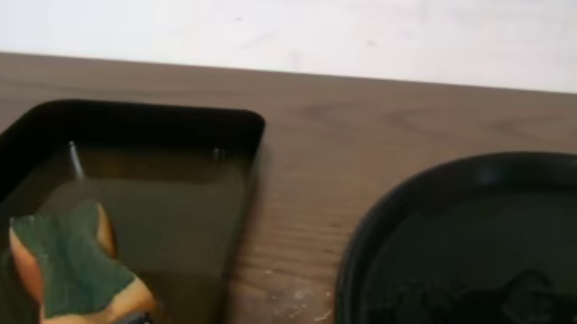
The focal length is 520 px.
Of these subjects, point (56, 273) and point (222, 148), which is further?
point (222, 148)

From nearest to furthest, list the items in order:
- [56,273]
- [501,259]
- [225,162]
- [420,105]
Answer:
1. [56,273]
2. [501,259]
3. [225,162]
4. [420,105]

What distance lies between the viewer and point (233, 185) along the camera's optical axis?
0.41 m

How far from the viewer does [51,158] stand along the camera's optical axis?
447mm

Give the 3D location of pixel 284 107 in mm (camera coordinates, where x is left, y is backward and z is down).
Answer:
(2, -540, -57)

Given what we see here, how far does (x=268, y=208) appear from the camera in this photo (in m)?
0.40

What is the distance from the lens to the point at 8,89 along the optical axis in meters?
0.57

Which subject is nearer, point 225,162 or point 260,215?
point 260,215

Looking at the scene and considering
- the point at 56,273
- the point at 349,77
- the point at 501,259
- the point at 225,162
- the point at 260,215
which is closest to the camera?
the point at 56,273

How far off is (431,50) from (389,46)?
50mm

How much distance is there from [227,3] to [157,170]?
0.801 ft

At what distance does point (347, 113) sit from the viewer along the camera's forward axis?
531 mm

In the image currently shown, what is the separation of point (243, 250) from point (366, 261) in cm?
8.5

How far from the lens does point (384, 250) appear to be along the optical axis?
34.7cm

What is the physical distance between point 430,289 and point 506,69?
0.37m

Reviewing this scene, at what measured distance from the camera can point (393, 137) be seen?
1.605 feet

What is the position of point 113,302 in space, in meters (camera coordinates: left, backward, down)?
(0.090, -0.284, 0.073)

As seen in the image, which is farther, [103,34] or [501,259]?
[103,34]

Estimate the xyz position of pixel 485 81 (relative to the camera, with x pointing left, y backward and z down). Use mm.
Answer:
(-237, -592, -96)

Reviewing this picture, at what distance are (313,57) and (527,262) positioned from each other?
35.6 centimetres

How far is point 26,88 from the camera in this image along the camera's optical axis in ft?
1.89

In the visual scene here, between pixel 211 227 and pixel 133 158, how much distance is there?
11.7cm

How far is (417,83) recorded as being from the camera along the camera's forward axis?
1.963ft
